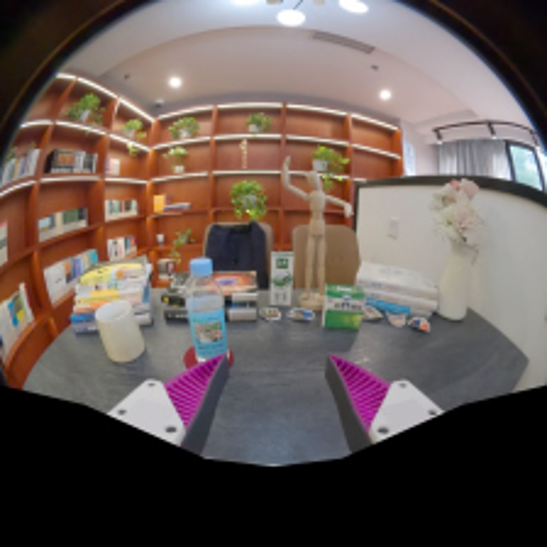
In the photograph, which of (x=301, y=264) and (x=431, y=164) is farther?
(x=431, y=164)

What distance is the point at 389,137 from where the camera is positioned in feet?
7.076

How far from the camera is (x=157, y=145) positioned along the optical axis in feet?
6.086

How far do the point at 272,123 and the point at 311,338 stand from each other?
251.4cm

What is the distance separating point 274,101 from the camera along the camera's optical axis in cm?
186.7

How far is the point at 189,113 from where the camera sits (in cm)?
184.4

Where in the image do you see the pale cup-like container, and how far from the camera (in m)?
(120, 330), 0.272 m

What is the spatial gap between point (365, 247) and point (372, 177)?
5.439 feet

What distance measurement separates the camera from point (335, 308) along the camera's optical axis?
0.413 metres

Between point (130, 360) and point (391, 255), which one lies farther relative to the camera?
point (391, 255)

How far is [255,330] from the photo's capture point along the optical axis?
42.0cm

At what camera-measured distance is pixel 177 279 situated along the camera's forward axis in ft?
1.797

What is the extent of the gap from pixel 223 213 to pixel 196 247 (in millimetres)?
506

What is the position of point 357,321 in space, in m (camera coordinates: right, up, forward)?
(0.171, -0.101, 0.410)

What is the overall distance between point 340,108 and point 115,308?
9.359ft

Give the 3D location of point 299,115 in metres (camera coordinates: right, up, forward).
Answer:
(0.292, 1.881, 2.043)

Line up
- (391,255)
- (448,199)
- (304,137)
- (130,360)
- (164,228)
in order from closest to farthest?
(130,360)
(448,199)
(391,255)
(304,137)
(164,228)

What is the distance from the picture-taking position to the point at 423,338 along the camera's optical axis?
14.25 inches
